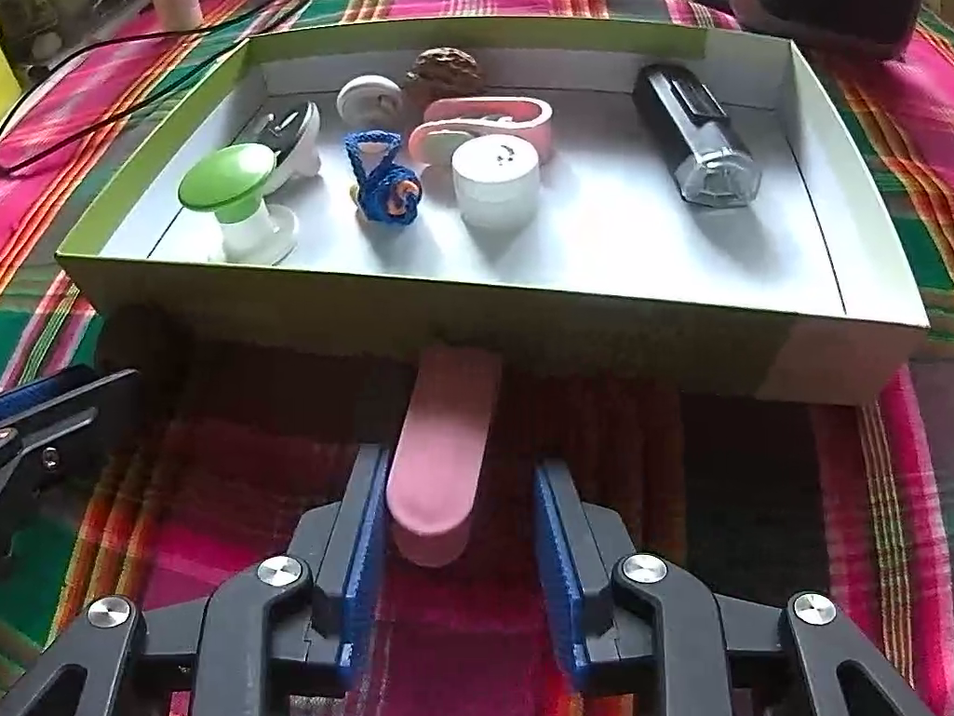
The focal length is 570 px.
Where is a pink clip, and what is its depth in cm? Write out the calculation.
Location: (455, 119)
Opposite edges: (412, 132), (551, 128)
Size in the image = sqrt((551 - 412)^2 + (132 - 128)^2) = 139 px
Real size: about 4.8 cm
Distance from the camera = focal length * real size / size in the image = 570 * 4.8 / 139 = 19.7 cm
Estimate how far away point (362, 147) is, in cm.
18.1
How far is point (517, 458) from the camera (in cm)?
13.3
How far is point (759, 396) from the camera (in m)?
0.130
